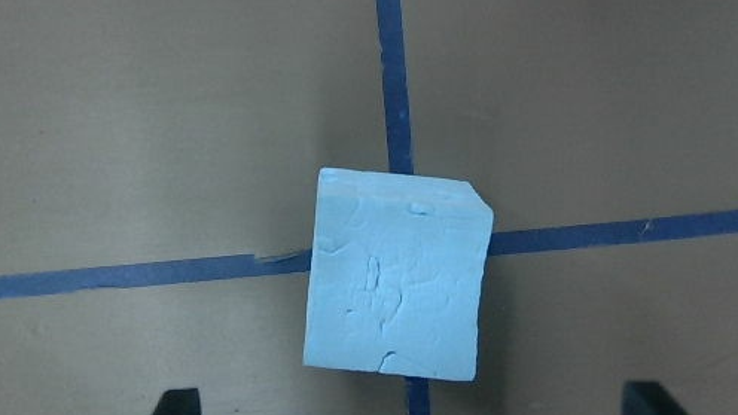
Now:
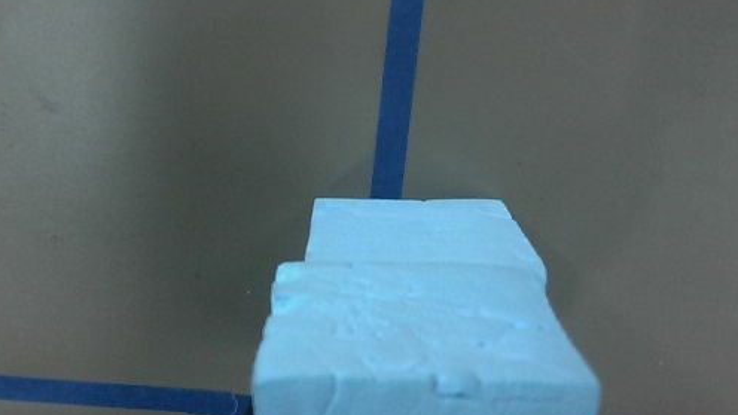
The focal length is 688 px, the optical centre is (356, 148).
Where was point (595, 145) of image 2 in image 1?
out of view
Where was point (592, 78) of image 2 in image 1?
out of view
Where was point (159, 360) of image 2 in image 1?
out of view
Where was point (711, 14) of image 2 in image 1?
out of view
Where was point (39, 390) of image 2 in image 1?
out of view
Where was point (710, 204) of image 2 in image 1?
out of view
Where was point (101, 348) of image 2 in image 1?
out of view
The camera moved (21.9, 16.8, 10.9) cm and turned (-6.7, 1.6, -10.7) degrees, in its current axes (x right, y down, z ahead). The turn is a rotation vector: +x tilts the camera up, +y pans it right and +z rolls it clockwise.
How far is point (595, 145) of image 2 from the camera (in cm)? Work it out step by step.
Match in image 1: out of view, so can't triangulate
Depth ≈ 21.6 cm
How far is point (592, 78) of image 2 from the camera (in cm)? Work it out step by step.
Match in image 1: out of view, so can't triangulate
Depth ≈ 21.0 cm
